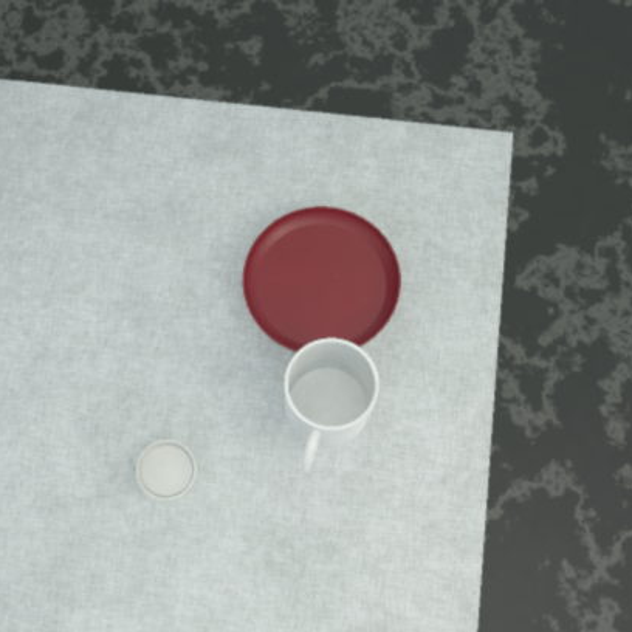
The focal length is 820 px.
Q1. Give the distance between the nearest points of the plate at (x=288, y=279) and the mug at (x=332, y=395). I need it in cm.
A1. 0.6

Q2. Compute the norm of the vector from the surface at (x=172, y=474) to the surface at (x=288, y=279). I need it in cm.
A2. 25.1

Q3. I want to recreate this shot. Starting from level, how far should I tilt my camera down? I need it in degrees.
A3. 72

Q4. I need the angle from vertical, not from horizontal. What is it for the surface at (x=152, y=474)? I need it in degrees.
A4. 89

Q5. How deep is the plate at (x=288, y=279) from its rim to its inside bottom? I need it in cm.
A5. 1.6

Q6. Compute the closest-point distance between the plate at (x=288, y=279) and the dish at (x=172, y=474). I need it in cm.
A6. 14.7

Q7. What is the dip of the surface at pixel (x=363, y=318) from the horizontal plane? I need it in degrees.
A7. 1

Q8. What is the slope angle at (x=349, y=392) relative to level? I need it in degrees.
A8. 0

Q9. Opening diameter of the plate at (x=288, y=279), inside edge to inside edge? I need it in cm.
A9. 17.0

